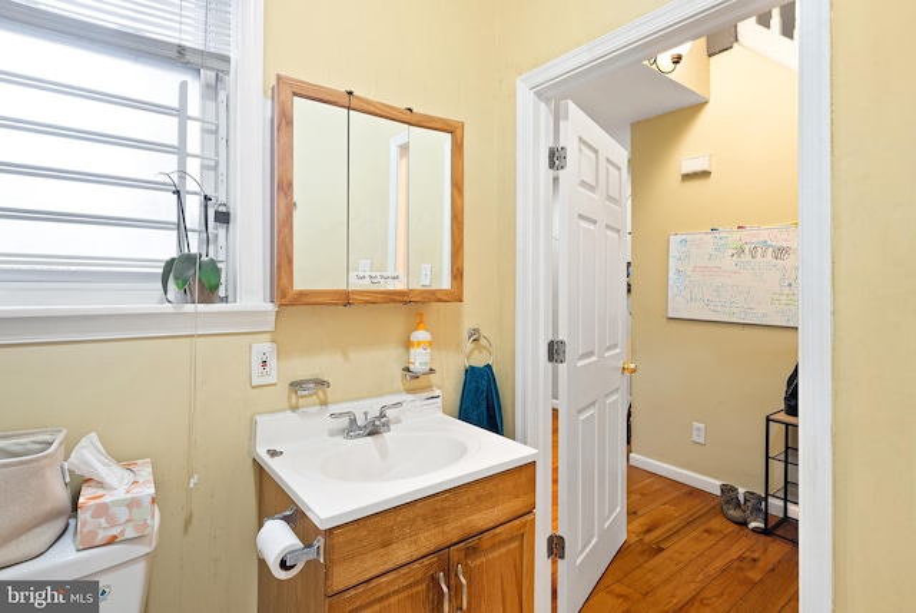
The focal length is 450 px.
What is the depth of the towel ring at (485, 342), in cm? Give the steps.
Edge pixels: (472, 327), (472, 365)
True size ≈ 14.8 cm
Size in the image = 365 - 327 = 38 px
Distance from the camera = focal length · true size / size in the image = 450 · 14.8 / 38 = 175.3 cm
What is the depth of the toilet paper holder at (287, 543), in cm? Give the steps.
Edge pixels: (270, 516), (298, 572)
True size ≈ 12.8 cm
Size in the image = √((298 - 270)² + (572 - 516)²) = 63 px
Distance from the camera = focal length · true size / size in the image = 450 · 12.8 / 63 = 91.4 cm
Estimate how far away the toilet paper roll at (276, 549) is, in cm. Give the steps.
Edge pixels: (279, 519), (279, 579)
True size ≈ 12.5 cm
Size in the image = 579 - 519 = 60 px
Distance from the camera = focal length · true size / size in the image = 450 · 12.5 / 60 = 93.8 cm
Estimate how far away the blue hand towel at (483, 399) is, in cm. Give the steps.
Edge pixels: (488, 363), (491, 432)
True size ≈ 25.9 cm
Size in the image = √((491 - 488)² + (432 - 363)²) = 69 px
Distance from the camera = focal length · true size / size in the image = 450 · 25.9 / 69 = 168.9 cm
